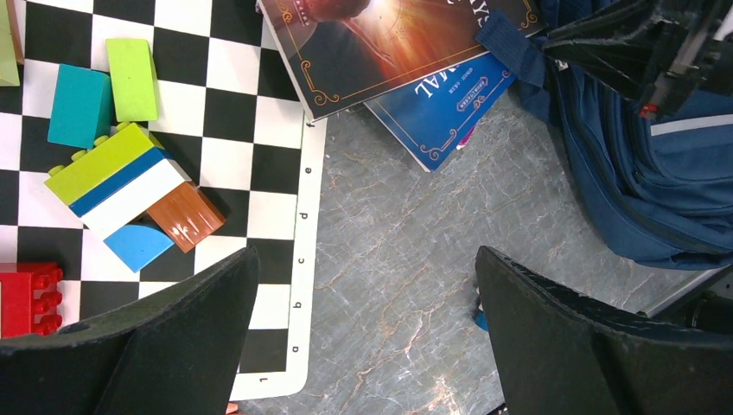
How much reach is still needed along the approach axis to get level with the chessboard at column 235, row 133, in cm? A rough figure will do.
15 centimetres in the pointing direction.
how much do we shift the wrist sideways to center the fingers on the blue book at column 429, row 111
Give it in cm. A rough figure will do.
Roughly 5 centimetres to the right for the blue book at column 429, row 111.
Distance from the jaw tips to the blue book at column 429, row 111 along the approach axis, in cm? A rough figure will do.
The blue book at column 429, row 111 is 17 centimetres ahead.
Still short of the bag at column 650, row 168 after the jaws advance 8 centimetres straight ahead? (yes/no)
yes
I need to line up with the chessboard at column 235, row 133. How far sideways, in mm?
Something like 102 millimetres to the left.
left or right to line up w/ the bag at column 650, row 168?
Right, judging by the image.
